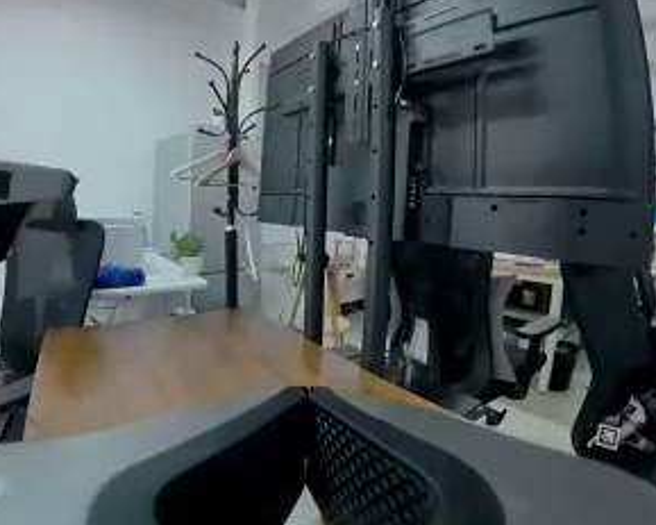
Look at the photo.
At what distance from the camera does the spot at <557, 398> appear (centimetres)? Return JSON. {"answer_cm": 170.4}
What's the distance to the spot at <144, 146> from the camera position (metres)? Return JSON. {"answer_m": 1.989}
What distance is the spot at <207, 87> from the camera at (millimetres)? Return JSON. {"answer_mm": 2193}
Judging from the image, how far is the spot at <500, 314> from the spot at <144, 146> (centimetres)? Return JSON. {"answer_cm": 220.9}
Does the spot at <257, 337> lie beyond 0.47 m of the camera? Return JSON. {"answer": true}
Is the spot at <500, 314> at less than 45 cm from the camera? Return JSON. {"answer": false}
